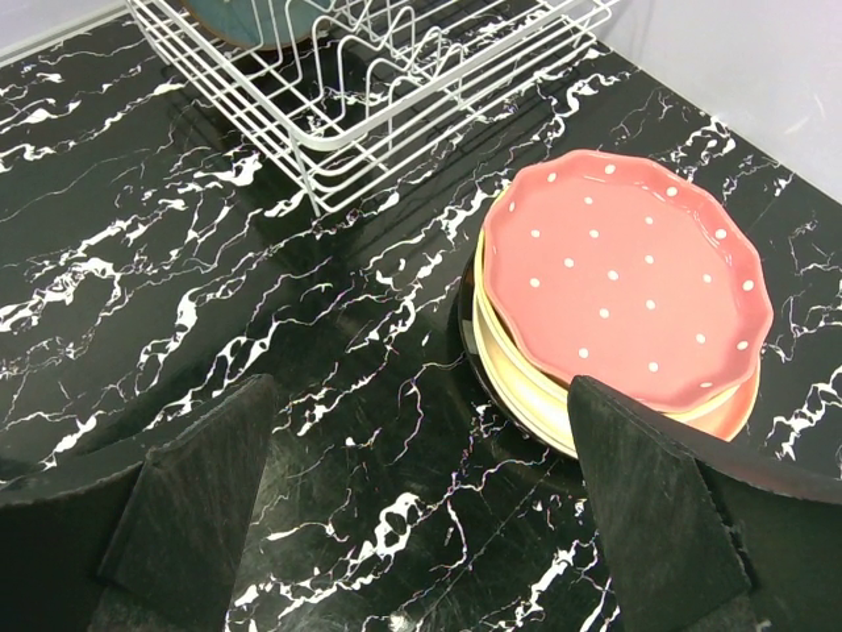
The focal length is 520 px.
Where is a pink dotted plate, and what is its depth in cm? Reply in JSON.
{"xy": [624, 279], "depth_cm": 35.1}
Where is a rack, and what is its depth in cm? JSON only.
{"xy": [390, 78], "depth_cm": 51.6}
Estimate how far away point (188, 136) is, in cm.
45.8
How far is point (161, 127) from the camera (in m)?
0.46
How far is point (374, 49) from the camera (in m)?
0.53
